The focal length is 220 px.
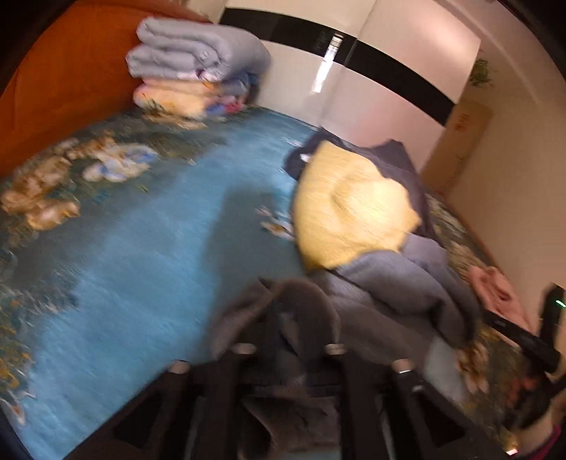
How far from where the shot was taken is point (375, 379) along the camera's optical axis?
60mm

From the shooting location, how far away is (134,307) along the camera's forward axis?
176mm

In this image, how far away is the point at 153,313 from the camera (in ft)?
0.597

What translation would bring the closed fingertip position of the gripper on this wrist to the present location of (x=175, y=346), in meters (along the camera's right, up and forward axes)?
(-0.103, -0.056, 0.038)

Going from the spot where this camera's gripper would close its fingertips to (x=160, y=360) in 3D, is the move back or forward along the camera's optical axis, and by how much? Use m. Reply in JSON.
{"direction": "forward", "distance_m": 0.022}

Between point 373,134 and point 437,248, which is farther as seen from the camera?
point 373,134

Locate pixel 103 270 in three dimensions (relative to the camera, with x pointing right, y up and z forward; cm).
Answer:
(-21.2, -2.5, 18.5)

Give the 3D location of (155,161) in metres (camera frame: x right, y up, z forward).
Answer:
(-0.288, 0.191, 0.387)

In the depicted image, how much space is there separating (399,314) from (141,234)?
365 millimetres

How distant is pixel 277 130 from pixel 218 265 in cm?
81.7

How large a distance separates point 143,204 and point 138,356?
0.237 meters

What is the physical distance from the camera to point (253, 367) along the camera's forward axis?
6.7cm

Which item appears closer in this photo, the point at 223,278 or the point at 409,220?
the point at 223,278

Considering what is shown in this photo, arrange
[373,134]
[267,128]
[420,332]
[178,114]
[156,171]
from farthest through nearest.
1. [373,134]
2. [267,128]
3. [178,114]
4. [156,171]
5. [420,332]

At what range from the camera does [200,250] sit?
0.265m

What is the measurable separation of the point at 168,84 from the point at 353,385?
949 millimetres

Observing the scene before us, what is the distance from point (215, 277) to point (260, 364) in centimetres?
19.0

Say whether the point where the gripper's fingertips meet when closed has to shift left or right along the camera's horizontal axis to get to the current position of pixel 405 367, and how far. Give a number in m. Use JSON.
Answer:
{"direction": "right", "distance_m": 0.043}

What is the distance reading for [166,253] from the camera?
0.786ft

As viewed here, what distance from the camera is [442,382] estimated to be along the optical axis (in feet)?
0.660

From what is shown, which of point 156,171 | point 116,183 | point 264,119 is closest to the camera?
point 116,183

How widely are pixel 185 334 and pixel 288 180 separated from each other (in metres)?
0.420

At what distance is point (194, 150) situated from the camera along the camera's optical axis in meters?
0.477

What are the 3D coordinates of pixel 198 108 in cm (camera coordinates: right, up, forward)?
(-33.4, 53.1, 64.9)

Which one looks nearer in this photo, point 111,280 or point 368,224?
point 111,280

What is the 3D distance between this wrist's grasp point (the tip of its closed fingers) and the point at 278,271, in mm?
156

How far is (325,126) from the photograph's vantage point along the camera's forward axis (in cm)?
149.9
